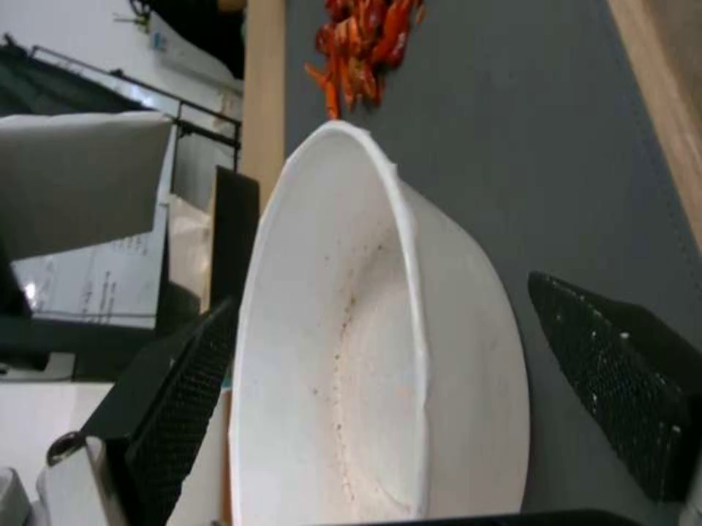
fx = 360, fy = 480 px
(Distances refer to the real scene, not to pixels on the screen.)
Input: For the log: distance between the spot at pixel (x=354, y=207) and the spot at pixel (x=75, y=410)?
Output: roughly 0.526m
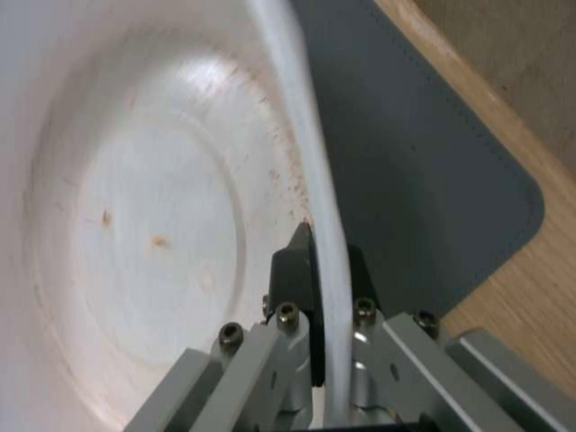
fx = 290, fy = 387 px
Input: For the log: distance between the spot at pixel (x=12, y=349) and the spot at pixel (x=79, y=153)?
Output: roughly 0.089m
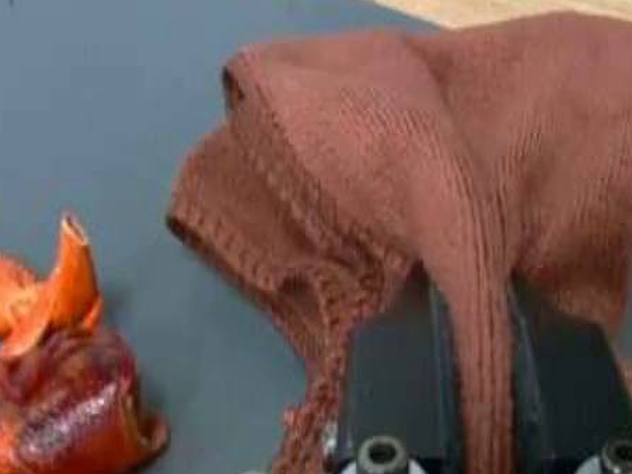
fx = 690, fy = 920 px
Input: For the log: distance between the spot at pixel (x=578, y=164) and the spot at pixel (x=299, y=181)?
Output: roughly 0.061m
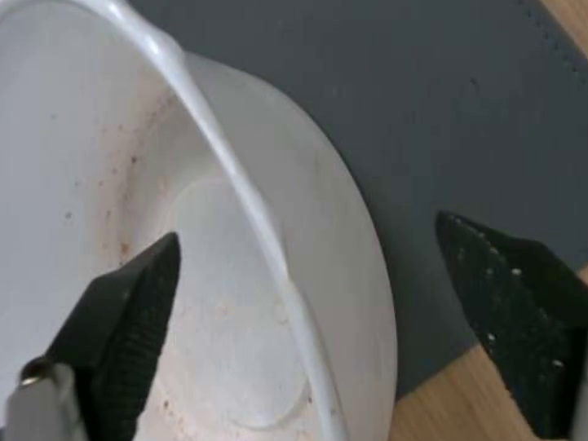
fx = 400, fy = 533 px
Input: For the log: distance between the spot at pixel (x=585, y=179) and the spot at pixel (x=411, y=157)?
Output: roughly 0.065m
